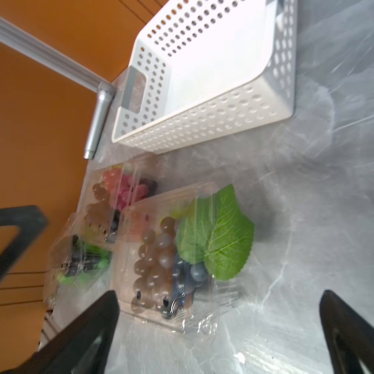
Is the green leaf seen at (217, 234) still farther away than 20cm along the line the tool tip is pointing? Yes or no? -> No.
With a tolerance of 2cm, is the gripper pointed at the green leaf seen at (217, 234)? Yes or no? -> No.
